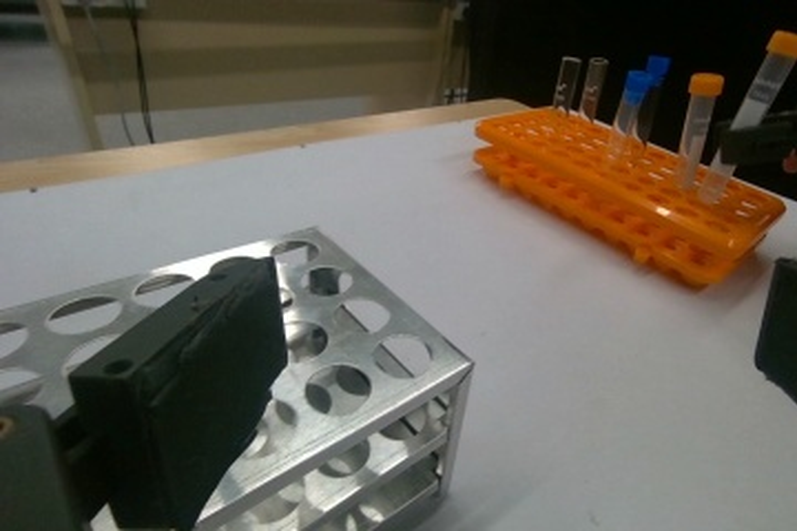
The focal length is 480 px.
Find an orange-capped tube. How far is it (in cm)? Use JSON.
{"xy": [705, 87], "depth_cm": 33.0}
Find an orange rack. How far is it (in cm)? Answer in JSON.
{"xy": [691, 237], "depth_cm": 32.4}
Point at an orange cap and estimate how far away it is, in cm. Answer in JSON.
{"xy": [787, 45], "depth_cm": 28.4}
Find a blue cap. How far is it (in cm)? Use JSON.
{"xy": [640, 80], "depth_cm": 32.1}
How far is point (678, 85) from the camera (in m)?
1.16
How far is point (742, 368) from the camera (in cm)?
28.4
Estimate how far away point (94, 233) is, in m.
0.30
